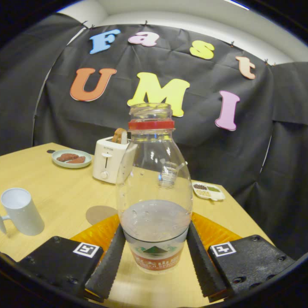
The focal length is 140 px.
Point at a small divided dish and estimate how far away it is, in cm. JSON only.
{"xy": [208, 190], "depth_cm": 58.2}
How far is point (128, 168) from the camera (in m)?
0.094
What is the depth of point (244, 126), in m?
0.795
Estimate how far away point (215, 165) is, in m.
0.844
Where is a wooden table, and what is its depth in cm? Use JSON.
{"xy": [48, 188], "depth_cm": 35.1}
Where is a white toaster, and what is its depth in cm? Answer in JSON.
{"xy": [108, 160], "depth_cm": 46.8}
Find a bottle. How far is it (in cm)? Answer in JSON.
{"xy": [154, 188], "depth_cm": 8.8}
